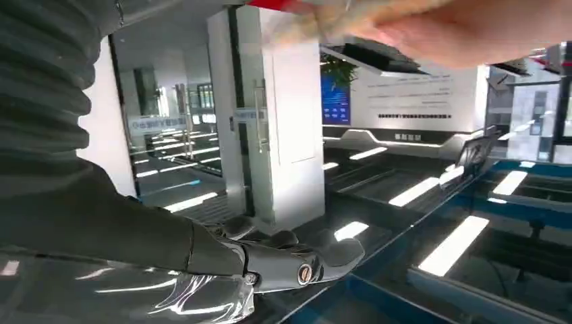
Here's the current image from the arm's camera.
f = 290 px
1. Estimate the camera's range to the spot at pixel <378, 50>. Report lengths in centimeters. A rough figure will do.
114 centimeters or so.
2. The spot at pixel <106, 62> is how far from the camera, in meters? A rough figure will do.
2.11 meters from the camera.
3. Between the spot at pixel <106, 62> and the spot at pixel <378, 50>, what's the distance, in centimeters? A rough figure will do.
Close to 196 centimeters.
